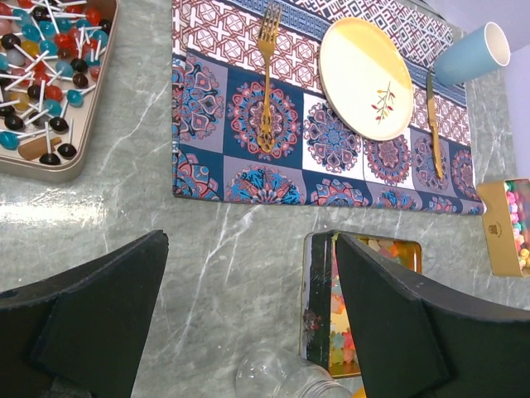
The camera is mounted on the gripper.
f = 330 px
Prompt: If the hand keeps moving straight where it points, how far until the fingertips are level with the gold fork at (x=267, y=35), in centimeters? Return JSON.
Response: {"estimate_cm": 38.4}

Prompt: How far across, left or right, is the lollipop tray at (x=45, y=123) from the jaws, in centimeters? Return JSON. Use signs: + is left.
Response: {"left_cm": 20.2}

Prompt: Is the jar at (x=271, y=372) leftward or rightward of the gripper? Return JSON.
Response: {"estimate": "right"}

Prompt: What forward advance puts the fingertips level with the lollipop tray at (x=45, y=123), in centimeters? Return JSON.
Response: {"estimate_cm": 16.4}

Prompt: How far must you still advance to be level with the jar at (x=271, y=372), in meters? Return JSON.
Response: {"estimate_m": 0.006}

